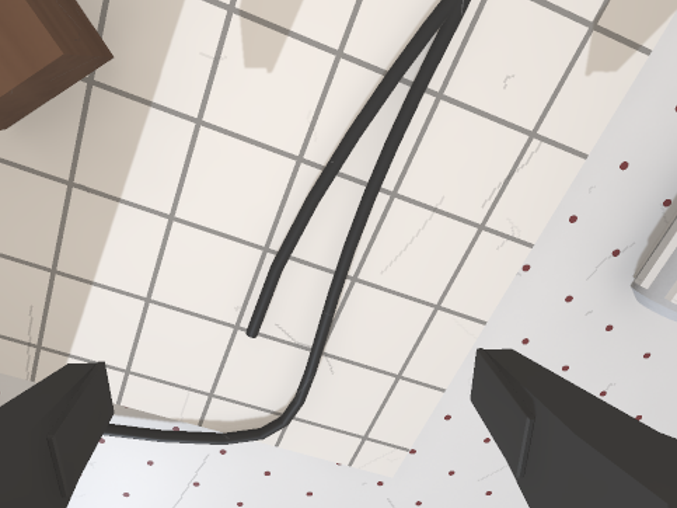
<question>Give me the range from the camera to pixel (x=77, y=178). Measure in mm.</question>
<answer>106 mm</answer>
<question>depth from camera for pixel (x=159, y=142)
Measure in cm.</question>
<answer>10.4 cm</answer>
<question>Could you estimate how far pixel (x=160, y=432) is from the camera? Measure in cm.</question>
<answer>13.8 cm</answer>
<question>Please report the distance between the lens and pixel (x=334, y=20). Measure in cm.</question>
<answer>9.8 cm</answer>
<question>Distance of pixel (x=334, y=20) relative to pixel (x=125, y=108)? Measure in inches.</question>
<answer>2.1 in</answer>
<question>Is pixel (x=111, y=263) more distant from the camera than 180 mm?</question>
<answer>no</answer>
